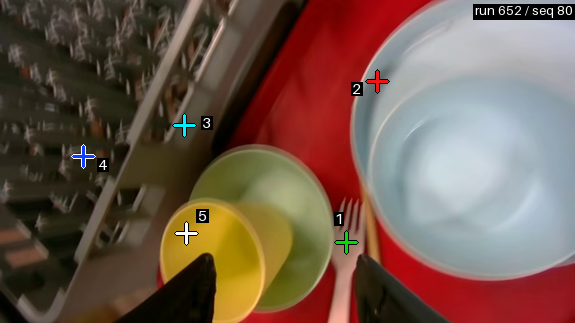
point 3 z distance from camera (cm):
22.0
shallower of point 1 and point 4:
point 1
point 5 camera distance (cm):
19.3
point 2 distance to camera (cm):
22.3
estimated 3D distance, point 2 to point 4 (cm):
29.0
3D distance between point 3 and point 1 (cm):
15.6
